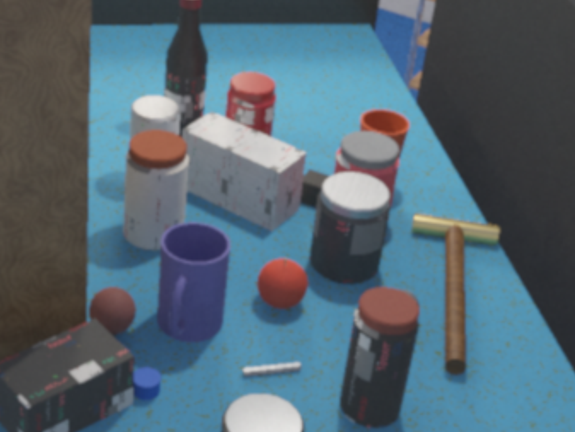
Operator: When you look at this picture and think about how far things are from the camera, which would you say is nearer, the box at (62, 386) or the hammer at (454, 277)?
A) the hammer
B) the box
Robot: B) the box
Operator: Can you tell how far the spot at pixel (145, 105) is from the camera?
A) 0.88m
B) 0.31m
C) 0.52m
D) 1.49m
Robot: D) 1.49m
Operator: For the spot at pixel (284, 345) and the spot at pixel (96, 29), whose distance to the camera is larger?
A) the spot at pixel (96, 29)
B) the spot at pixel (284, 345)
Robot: A) the spot at pixel (96, 29)
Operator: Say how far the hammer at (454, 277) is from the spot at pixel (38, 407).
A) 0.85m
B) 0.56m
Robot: B) 0.56m
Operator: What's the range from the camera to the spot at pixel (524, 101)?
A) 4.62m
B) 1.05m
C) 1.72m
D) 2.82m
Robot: C) 1.72m
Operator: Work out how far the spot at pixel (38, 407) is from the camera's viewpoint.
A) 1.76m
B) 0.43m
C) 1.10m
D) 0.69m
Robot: C) 1.10m
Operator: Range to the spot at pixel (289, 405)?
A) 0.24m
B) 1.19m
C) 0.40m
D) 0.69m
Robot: B) 1.19m
